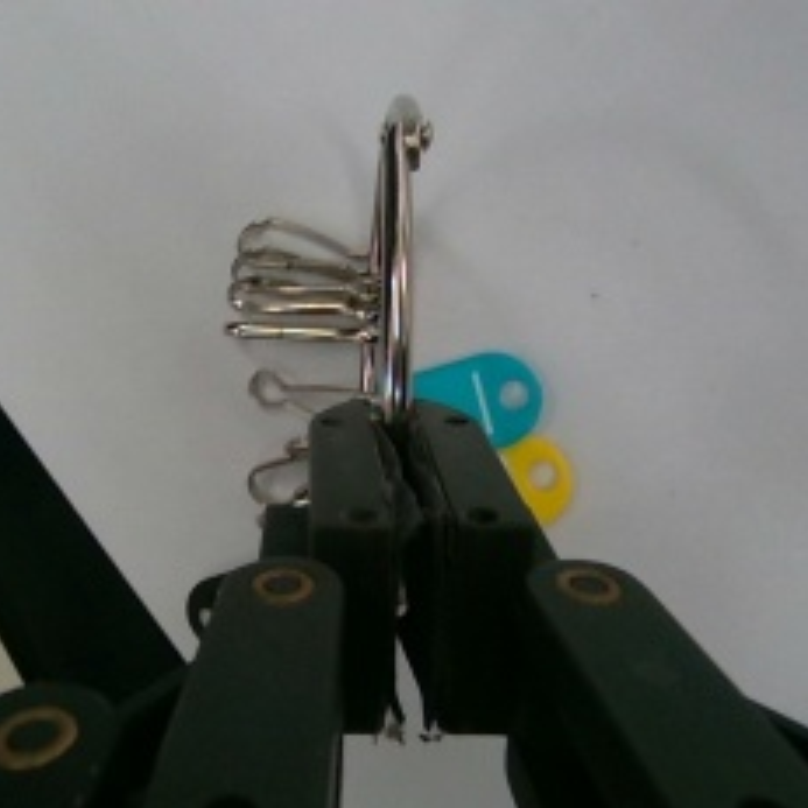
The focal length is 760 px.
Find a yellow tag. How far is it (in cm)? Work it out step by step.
Position in the image: (540, 473)
Endpoints: (525, 439), (561, 511)
Size in pixels = √((561 - 525)² + (511 - 439)²) = 80 px
Physical size ≈ 1.8 cm
Distance = focal length × physical size / size in pixels = 760 × 1.8 / 80 = 17.1 cm
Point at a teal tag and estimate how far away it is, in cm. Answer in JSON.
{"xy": [480, 393], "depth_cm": 17.1}
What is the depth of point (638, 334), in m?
0.164
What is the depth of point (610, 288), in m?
0.165
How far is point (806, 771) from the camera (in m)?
0.049
